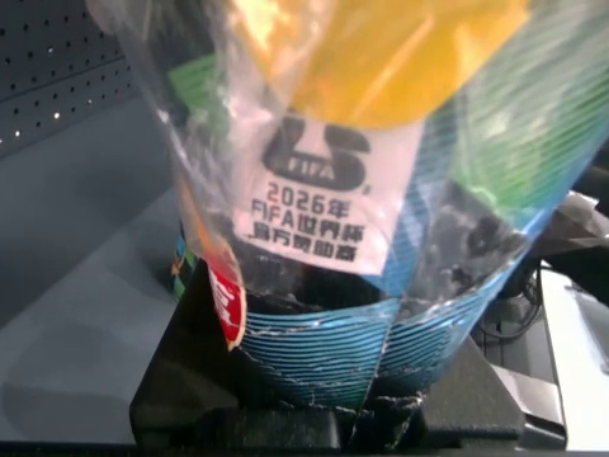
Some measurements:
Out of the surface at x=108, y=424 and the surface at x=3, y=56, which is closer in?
The surface at x=108, y=424.
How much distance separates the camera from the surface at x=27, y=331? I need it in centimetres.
Approx. 26.4 cm.
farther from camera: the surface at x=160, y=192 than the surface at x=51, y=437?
Yes.
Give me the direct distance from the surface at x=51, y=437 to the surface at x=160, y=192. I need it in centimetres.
Approx. 26.0 cm.
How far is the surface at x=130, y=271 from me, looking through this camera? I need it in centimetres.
Approx. 33.5 cm.
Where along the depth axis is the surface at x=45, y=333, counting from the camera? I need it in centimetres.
Approx. 26.8 cm.
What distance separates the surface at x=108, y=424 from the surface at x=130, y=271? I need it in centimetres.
Approx. 13.0 cm.
